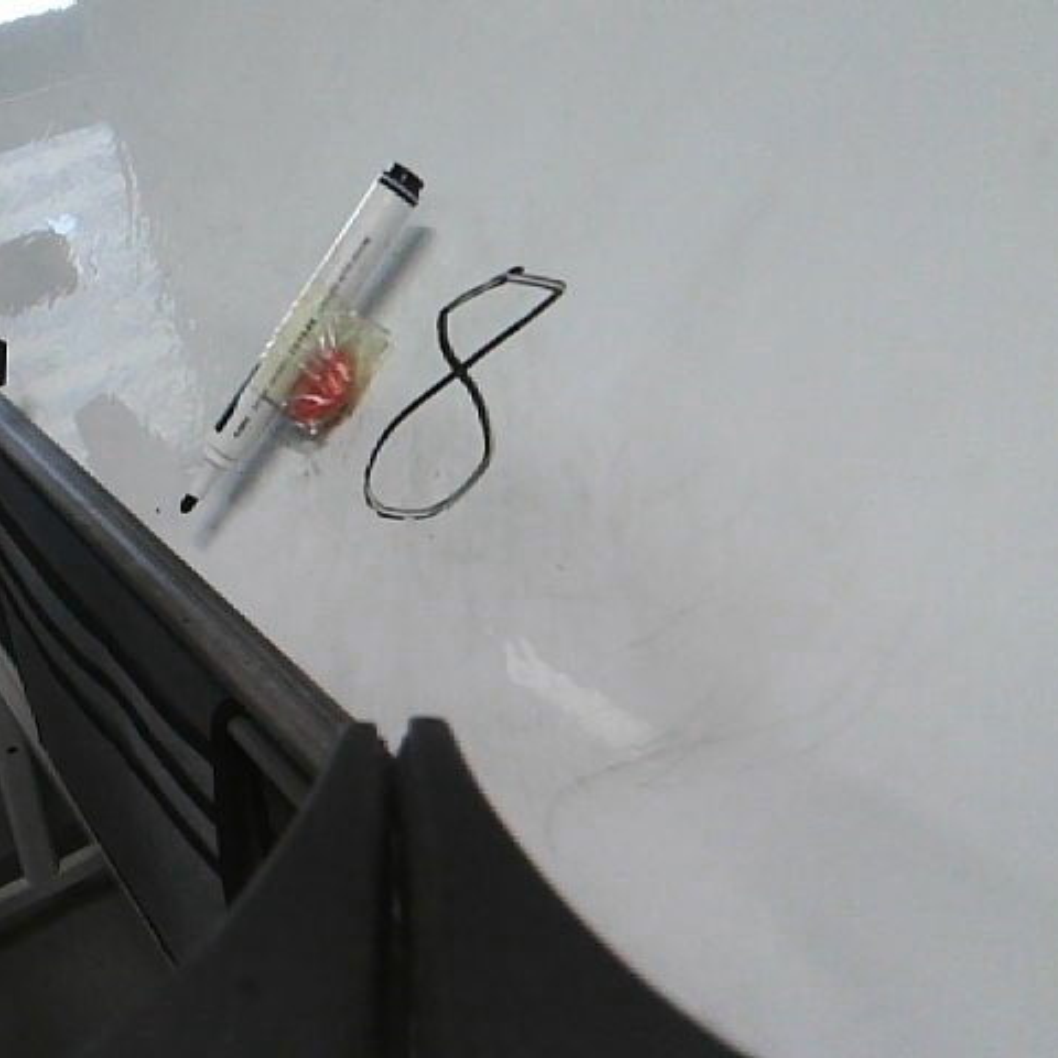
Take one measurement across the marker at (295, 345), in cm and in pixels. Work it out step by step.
Physical span ≈ 14.9 cm
Edges: (185, 511), (411, 172)
Apparent span = √((411 − 185)² + (511 − 172)²) = 407 px
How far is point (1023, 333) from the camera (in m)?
0.230
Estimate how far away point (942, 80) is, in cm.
26.3
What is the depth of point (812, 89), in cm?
28.7
